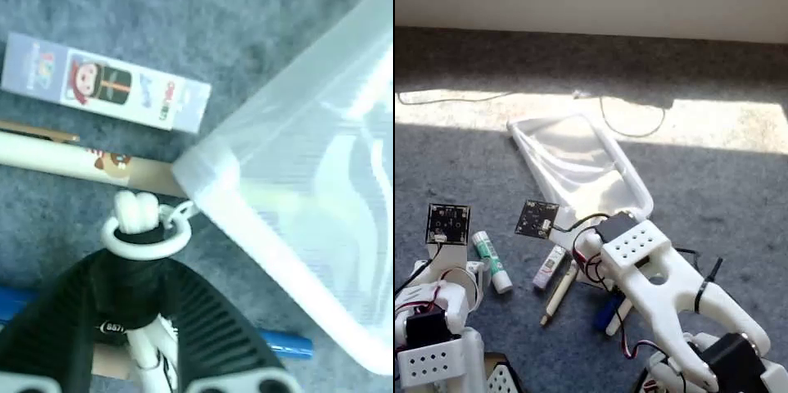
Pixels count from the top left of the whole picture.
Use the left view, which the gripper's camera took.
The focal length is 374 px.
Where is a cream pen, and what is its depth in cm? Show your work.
Location: (29, 148)
Edge pixels: (36, 169), (43, 129)
Size in pixels = sqrt((43 - 36)**2 + (169 - 129)**2) = 41 px
True size ~ 1.4 cm
Depth = focal length * true size / size in pixels = 374 * 1.4 / 41 = 12.8 cm
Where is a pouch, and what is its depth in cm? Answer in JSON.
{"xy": [313, 193], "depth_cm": 14.3}
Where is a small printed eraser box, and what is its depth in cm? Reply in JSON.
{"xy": [104, 81], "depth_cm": 11.0}
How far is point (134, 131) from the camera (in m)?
0.132
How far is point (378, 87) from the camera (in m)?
0.133
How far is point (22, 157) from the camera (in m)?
0.124
